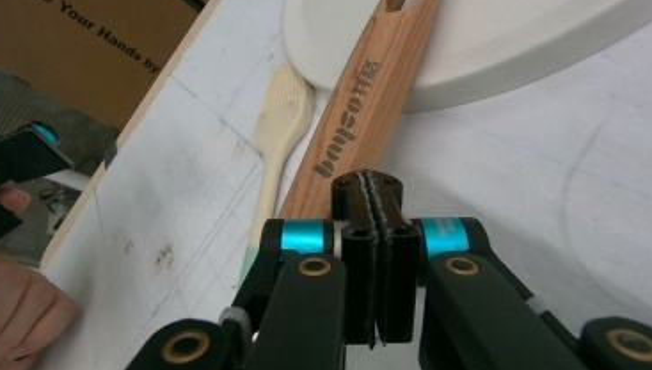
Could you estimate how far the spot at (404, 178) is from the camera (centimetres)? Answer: approximately 12.9 cm
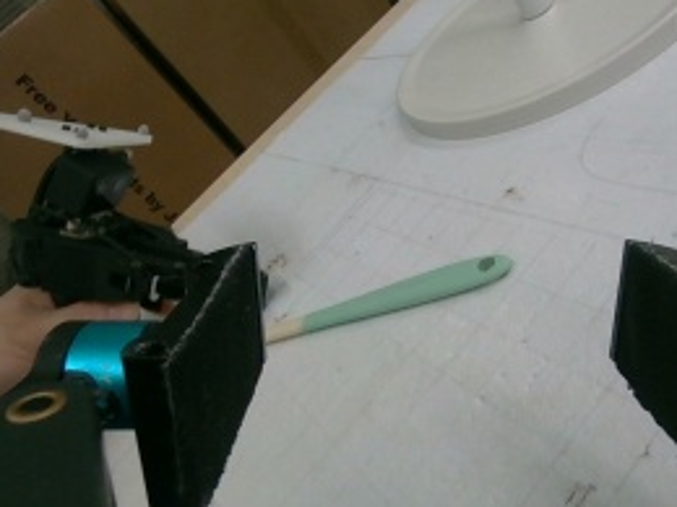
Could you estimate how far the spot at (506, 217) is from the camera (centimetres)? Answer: approximately 24.8 cm
